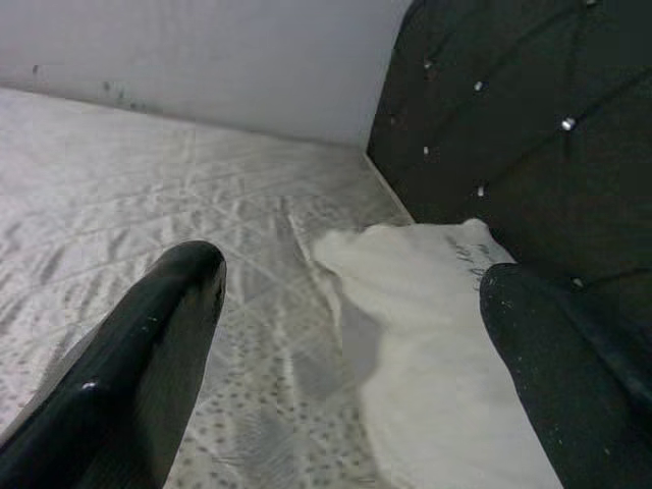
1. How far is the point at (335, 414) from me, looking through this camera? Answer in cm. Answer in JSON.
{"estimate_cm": 51.1}
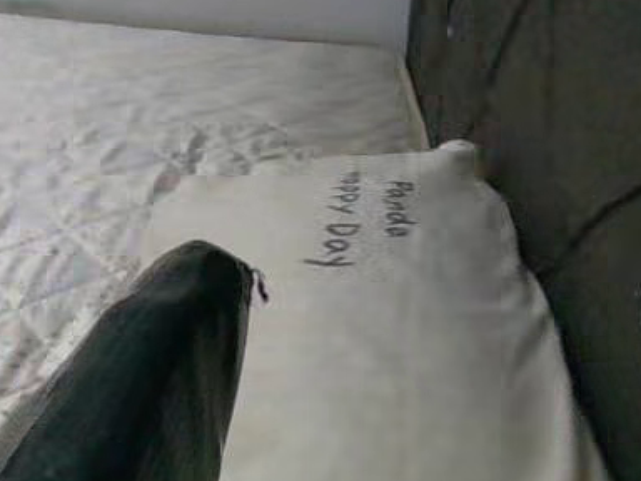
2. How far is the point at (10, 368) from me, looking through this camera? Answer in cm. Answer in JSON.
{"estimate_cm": 58.6}
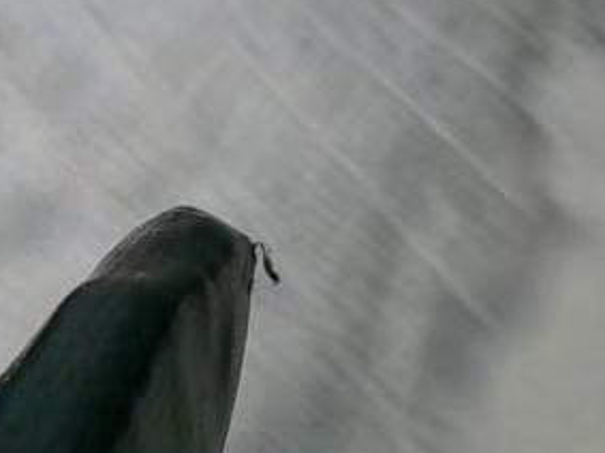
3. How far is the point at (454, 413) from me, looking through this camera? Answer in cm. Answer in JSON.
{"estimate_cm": 49.9}
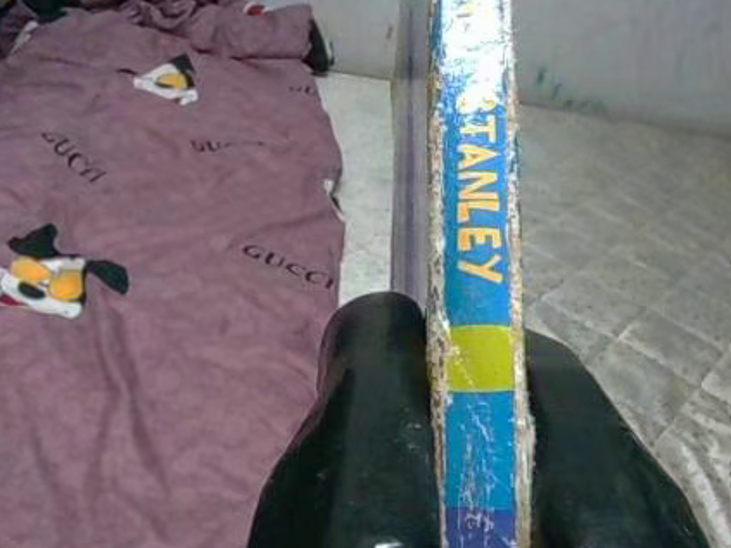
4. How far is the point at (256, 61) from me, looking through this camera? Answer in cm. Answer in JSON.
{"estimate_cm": 112.4}
